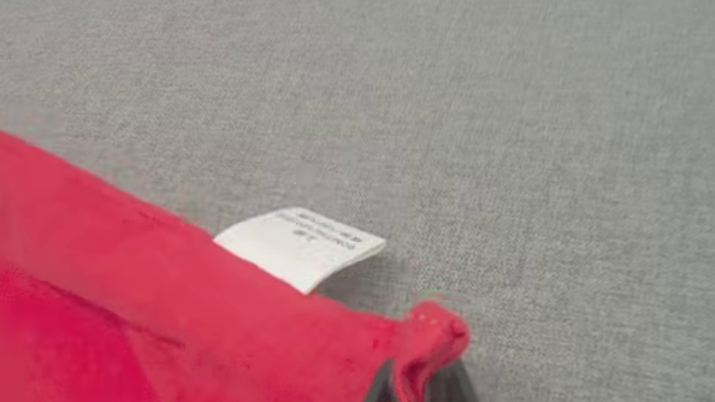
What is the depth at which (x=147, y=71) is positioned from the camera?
0.817 ft

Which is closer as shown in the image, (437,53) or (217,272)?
(217,272)

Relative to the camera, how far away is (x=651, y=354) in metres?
0.12

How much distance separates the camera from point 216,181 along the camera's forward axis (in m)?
0.19

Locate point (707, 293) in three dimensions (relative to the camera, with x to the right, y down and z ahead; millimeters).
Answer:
(78, 20, 124)

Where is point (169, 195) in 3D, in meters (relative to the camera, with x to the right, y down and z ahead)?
(-0.058, -0.001, 0.195)

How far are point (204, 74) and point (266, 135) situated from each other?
5.1 cm

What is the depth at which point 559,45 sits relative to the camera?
19.2 centimetres

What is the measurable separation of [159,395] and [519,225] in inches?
3.81

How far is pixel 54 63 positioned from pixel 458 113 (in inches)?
7.32

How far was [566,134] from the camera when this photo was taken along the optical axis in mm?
166

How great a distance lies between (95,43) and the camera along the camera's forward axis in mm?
277

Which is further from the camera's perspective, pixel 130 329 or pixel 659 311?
pixel 130 329

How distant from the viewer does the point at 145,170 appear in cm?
20.7

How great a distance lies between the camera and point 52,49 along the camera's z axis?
0.29 meters

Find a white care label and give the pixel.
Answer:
[302,244]

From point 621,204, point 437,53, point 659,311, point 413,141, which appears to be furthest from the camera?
point 437,53

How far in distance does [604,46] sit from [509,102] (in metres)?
0.04
